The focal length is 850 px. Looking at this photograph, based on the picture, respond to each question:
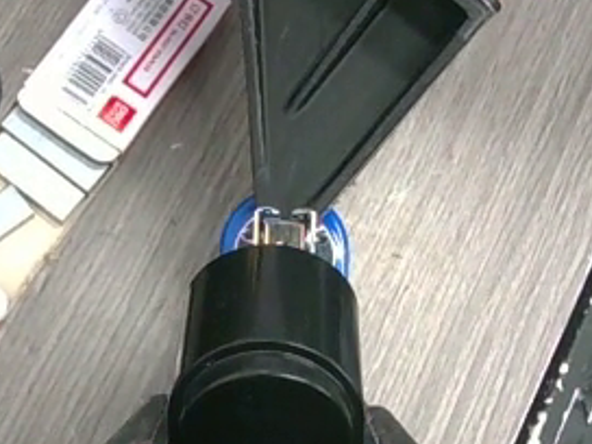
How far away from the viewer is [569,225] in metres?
0.331

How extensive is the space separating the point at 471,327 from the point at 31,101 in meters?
0.172

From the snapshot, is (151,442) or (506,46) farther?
(506,46)

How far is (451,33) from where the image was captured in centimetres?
21.5

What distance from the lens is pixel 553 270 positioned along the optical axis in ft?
1.066

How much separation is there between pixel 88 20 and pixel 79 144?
4.4cm

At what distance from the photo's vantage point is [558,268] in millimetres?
326

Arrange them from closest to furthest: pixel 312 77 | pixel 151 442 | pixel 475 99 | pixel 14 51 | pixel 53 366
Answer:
pixel 151 442 → pixel 312 77 → pixel 53 366 → pixel 14 51 → pixel 475 99

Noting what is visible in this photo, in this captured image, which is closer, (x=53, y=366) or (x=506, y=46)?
(x=53, y=366)

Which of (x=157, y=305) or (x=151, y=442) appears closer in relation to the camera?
(x=151, y=442)

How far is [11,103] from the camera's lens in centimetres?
29.4

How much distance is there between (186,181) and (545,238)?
13.7 cm

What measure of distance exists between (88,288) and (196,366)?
0.179 meters

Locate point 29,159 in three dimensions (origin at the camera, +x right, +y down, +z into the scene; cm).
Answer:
(-8.8, -2.0, 28.4)

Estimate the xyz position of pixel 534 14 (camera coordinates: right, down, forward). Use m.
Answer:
(0.094, -0.081, 0.350)

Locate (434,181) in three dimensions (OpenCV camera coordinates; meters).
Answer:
(0.051, -0.014, 0.323)

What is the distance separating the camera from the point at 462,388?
0.306 metres

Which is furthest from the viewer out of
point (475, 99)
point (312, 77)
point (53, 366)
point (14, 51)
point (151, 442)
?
point (475, 99)

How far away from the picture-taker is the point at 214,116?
0.309 meters

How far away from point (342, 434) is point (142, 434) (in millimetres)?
29

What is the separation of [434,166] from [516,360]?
0.256 ft

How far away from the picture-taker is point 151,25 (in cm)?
30.0

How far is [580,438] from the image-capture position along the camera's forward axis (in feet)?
1.021
